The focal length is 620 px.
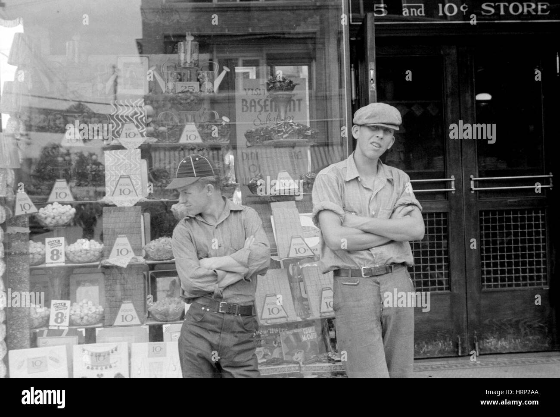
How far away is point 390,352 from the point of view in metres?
3.35

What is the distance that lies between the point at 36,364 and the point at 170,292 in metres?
1.04

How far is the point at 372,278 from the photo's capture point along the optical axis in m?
3.34

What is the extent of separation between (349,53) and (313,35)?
338 mm

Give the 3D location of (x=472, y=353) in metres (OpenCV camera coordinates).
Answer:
(1.59, 1.20, 5.11)

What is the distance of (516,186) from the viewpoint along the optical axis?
5.20 m

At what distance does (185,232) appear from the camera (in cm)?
347

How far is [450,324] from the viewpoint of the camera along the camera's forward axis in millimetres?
5168

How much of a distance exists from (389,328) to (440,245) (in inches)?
81.6

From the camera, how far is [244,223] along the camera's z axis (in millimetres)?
3576

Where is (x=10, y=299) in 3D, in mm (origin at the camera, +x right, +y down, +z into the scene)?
(-1881, 635, 4324)

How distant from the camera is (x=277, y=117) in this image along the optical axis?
471 cm

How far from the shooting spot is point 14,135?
4410mm

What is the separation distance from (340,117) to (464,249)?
1.63 meters

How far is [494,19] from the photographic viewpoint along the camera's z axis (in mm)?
4965

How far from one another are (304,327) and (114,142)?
6.40ft

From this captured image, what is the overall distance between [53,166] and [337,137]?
207cm
